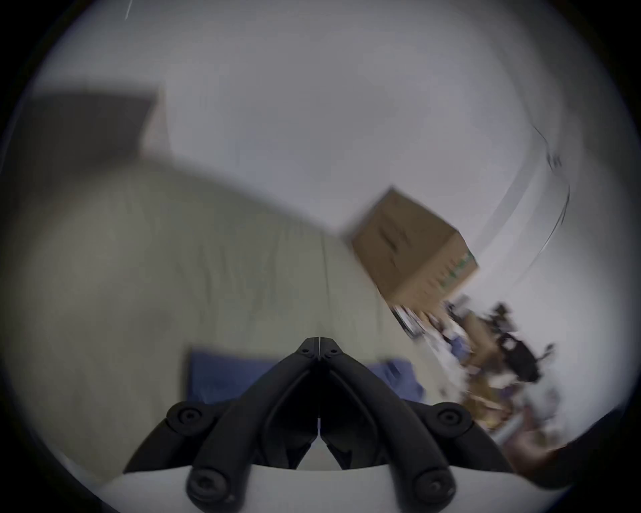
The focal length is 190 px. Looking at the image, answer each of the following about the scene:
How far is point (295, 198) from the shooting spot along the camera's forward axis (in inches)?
42.95

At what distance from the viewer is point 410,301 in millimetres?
948

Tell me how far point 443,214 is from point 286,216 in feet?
4.49

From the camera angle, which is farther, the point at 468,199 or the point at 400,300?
the point at 468,199

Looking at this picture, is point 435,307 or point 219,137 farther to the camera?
point 435,307

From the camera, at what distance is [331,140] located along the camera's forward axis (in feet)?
3.04

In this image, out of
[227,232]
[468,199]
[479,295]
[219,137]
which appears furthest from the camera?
[479,295]

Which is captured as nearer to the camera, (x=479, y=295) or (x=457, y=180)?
(x=457, y=180)

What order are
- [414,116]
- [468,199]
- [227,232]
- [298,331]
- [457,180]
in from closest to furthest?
1. [298,331]
2. [227,232]
3. [414,116]
4. [457,180]
5. [468,199]

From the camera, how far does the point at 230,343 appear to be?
30.4 cm

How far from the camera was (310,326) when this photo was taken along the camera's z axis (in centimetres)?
47.3

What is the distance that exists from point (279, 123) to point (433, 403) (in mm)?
1433

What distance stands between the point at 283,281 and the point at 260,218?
375 mm

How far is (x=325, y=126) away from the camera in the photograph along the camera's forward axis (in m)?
0.87

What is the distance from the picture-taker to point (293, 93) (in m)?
0.73

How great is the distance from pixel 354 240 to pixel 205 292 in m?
1.10

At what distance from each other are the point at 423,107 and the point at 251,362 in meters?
1.53

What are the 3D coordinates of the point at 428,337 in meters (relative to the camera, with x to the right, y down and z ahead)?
(0.495, 0.369, 0.733)

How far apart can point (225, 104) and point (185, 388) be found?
43.91 inches

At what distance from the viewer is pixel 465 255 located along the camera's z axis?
0.83 m

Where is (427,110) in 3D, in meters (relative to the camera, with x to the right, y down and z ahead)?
(0.705, -0.973, 0.878)

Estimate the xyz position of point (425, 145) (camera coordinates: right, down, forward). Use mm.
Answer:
(720, -770, 1035)

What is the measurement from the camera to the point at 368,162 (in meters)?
1.05
